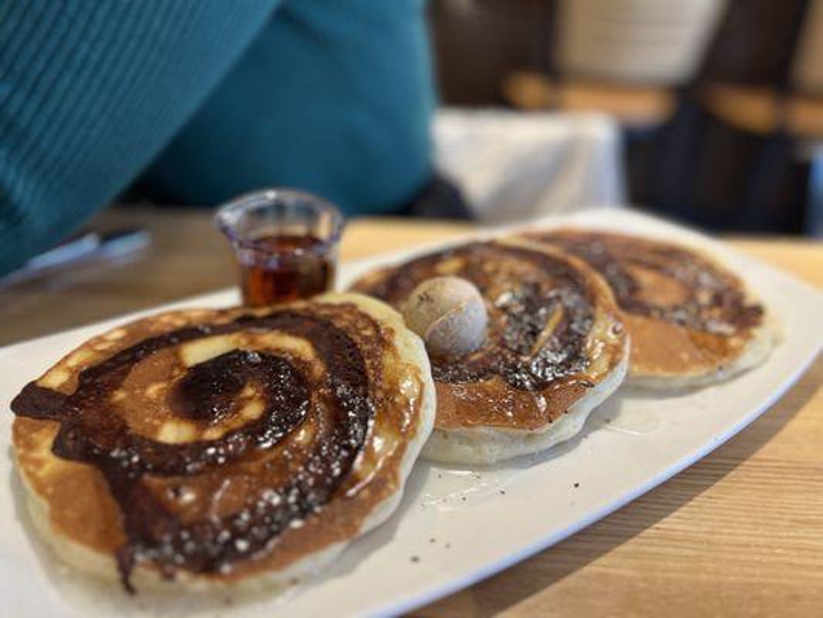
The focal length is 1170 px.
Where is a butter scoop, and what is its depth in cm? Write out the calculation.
Position in the image: (447, 315)
Endpoints: (416, 288), (480, 343)
Size in pixels = sqrt((480 - 416)^2 + (343 - 288)^2) = 84 px
Real size ≈ 3.3 cm
Depth = focal length * real size / size in pixels = 1170 * 3.3 / 84 = 46.0 cm
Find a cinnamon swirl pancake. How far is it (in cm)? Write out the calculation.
Position in the image: (226, 439)
Endpoints: (25, 485), (433, 393)
Size in pixels = sqrt((433 - 25)^2 + (485 - 393)^2) = 418 px
Real size ≈ 14.6 cm
Depth = focal length * real size / size in pixels = 1170 * 14.6 / 418 = 40.9 cm
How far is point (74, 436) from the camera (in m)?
0.408
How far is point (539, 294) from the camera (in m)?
0.502
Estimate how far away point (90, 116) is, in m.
0.497
